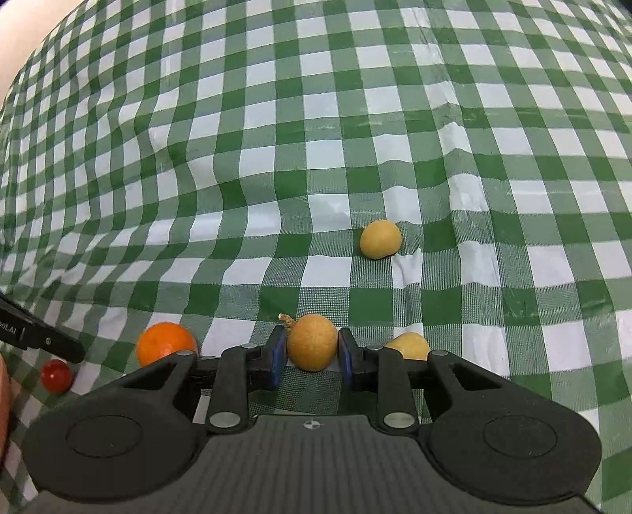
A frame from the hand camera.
Operator: Report the point-to-point distance between the plain orange at <165, 338> and the smooth yellow-orange fruit at <380, 240>.
[a] 7.3 cm
[b] 65.7 cm
[c] 15.2 cm
[d] 31.6 cm
Robot: c
Operator: 6 cm wide hole, the smooth yellow-orange fruit at <380, 240> pass or not
[a] No
[b] Yes
Robot: b
Operator: Work out which of the plain orange and the smooth yellow-orange fruit at <380, 240> is closer to the camera.
[a] the smooth yellow-orange fruit
[b] the plain orange
Robot: b
